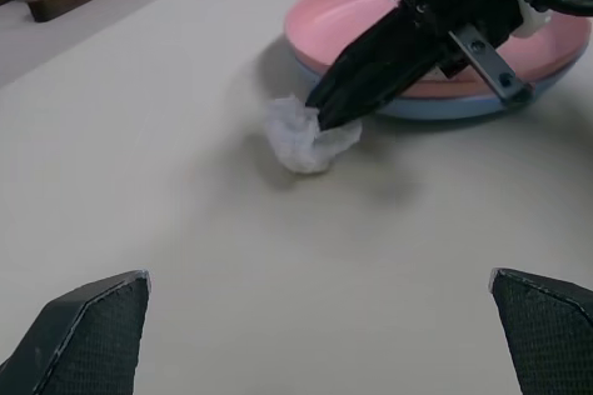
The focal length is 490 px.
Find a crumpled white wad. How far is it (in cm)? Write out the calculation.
Location: (305, 143)
Edges: (265, 123), (342, 152)
Span in pixels = sqrt((342 - 265)^2 + (152 - 123)^2) = 82 px
Real span: about 4.6 cm
Distance = focal length * real span / span in pixels = 490 * 4.6 / 82 = 27.5 cm
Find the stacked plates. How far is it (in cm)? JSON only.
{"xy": [551, 48], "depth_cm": 30.6}
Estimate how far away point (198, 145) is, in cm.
30.6
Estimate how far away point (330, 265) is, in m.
0.227
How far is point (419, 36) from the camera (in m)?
0.233
